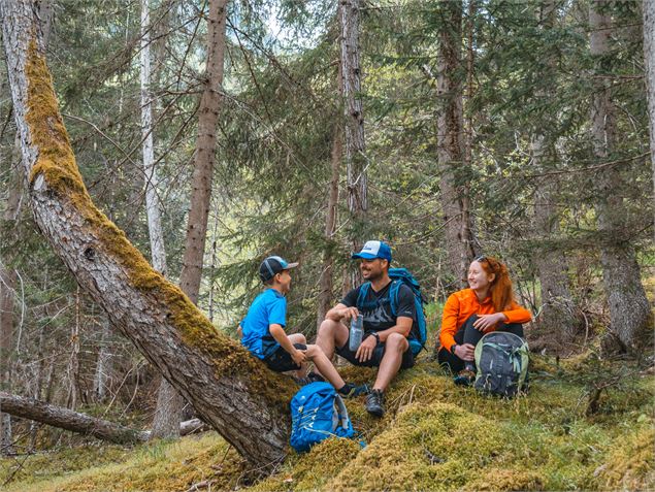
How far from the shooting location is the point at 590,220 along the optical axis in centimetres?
1301

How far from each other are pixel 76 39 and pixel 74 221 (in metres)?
11.3

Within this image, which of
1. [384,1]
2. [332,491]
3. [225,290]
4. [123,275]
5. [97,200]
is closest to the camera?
[332,491]

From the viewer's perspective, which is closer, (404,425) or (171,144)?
(404,425)

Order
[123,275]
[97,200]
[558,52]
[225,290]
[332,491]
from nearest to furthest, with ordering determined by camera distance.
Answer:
[332,491] < [123,275] < [558,52] < [97,200] < [225,290]

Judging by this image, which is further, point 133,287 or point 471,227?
point 471,227

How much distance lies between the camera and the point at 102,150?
38.4ft

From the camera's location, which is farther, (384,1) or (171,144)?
(384,1)

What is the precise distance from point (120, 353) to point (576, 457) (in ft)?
46.9

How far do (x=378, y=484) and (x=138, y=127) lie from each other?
7.31 m

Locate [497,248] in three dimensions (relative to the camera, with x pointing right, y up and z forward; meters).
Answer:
(2.39, -0.03, 8.21)

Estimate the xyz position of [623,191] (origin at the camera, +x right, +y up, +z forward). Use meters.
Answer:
(3.94, 0.73, 7.80)

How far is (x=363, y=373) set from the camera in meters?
6.54

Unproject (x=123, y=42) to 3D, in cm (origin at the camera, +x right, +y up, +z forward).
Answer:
(-420, 418, 1204)

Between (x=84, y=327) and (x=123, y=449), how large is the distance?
3.97m

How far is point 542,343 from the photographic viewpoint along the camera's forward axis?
36.1 ft

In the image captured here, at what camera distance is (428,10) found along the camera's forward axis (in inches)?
302

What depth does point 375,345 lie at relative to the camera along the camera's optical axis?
6023 mm

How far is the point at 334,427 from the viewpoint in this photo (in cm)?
489

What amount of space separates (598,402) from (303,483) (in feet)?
8.75

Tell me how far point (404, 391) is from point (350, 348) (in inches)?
27.8

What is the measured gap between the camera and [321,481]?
14.1 feet

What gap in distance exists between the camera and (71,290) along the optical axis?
410 inches
